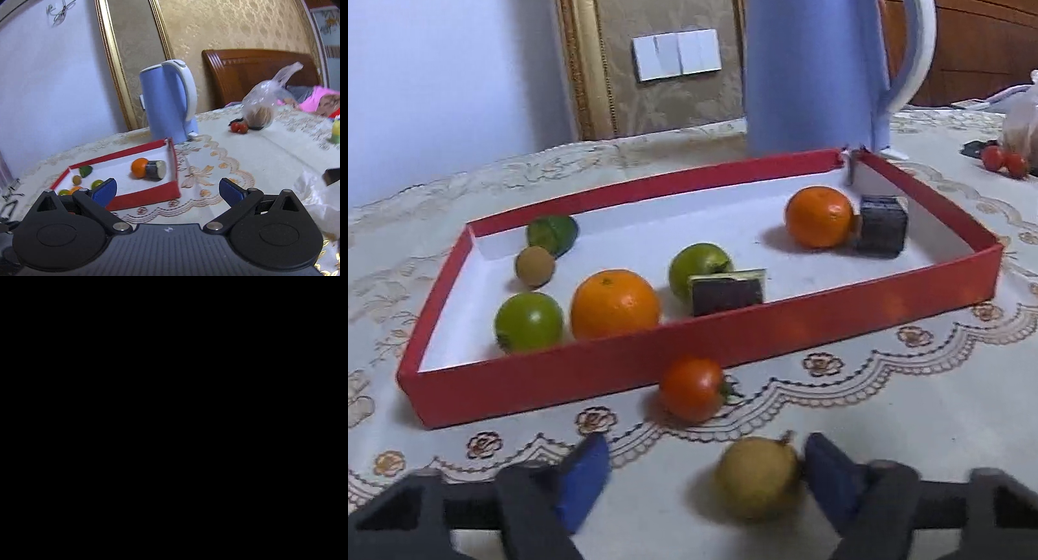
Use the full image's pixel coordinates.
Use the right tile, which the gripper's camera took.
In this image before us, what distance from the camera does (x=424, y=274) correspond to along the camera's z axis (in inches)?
13.26

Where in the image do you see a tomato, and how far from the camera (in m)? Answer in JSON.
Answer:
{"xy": [692, 388], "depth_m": 0.174}

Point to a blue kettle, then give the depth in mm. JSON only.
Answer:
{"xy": [818, 45], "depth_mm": 365}

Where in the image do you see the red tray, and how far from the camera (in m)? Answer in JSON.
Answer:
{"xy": [694, 344], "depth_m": 0.192}

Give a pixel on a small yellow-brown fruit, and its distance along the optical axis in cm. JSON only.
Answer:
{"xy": [757, 478], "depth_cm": 13.2}

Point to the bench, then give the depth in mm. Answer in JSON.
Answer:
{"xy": [947, 405], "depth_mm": 168}

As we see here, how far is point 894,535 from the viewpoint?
0.065m

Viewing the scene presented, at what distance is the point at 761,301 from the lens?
0.654 ft

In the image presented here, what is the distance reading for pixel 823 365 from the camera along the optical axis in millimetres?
200

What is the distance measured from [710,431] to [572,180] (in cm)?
36.6

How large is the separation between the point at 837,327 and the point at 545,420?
13.2cm

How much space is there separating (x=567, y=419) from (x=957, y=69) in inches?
51.64

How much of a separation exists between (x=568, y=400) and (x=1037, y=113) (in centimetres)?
46.3

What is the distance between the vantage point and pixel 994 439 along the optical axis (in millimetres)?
149

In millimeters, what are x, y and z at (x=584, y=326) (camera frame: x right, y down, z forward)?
(-48, 20, 209)

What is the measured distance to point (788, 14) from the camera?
36.1 centimetres

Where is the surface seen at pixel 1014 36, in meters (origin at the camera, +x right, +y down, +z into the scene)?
(0.965, -0.779, 1.098)

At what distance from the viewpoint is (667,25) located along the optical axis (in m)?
0.793

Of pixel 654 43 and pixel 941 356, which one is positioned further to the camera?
pixel 654 43

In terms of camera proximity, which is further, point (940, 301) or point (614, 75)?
point (614, 75)

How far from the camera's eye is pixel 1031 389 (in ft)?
0.545

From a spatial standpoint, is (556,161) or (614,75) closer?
(556,161)
